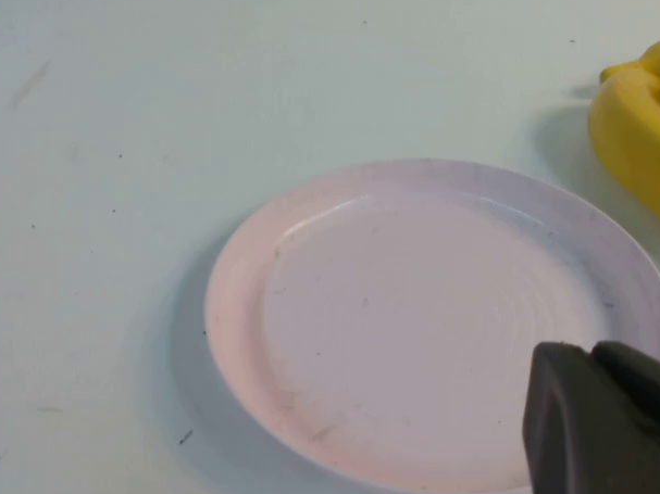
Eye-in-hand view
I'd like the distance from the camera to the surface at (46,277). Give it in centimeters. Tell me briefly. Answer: About 30.3 centimetres from the camera.
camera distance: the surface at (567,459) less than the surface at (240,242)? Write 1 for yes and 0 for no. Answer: 1
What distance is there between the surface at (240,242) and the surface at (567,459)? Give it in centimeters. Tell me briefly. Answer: About 23.1 centimetres apart.
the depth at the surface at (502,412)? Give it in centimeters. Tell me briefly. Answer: The camera is 24.6 centimetres from the surface at (502,412).
